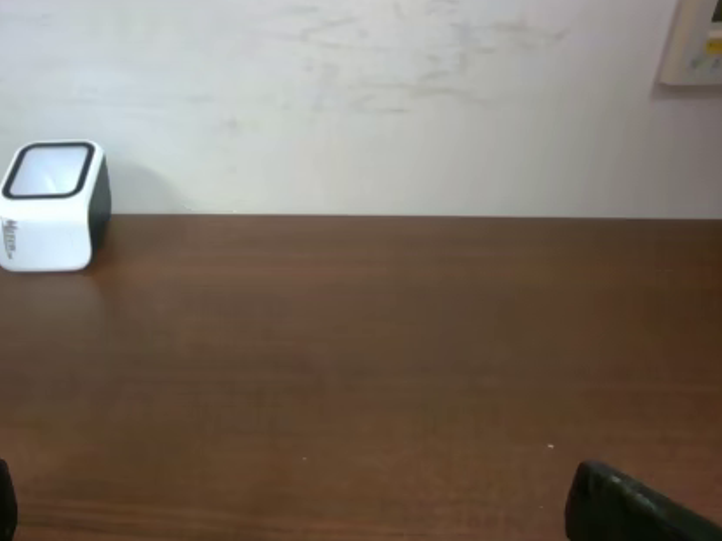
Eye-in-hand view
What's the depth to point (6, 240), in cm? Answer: 46.5 cm
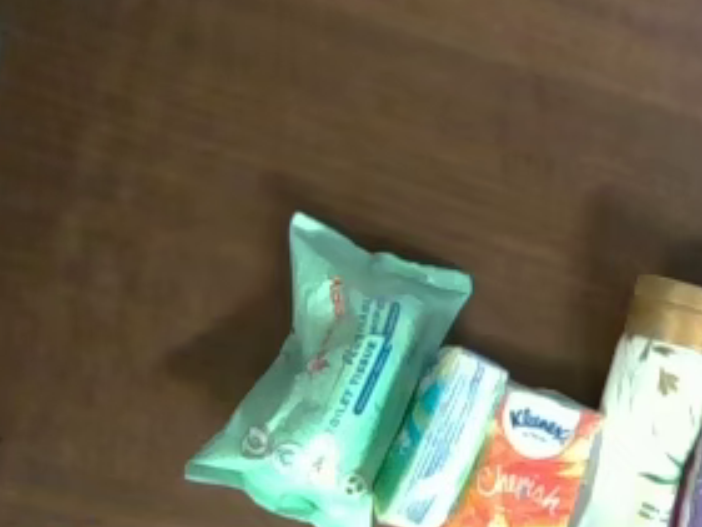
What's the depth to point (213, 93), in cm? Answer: 38.8 cm
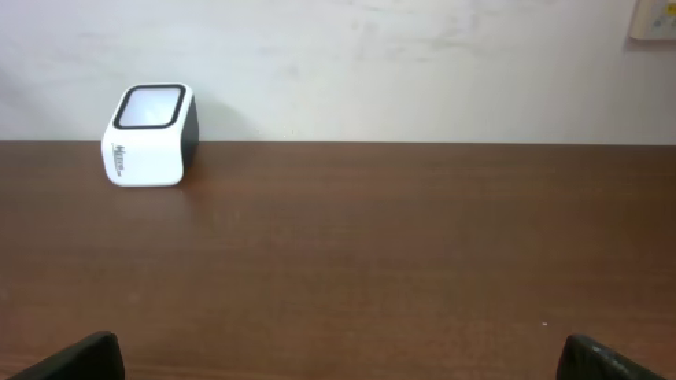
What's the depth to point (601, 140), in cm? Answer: 61.6 cm
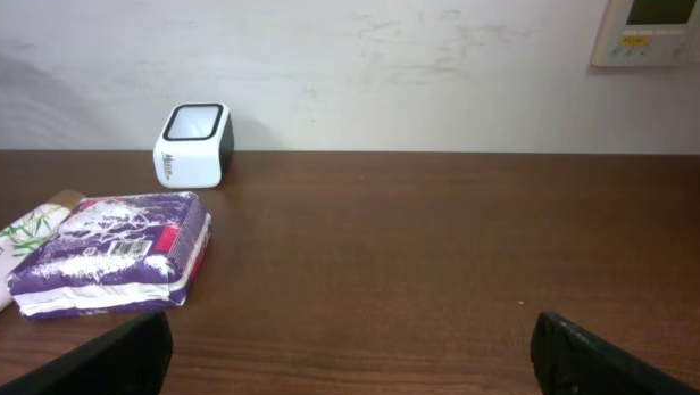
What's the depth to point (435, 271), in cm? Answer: 36.6 cm
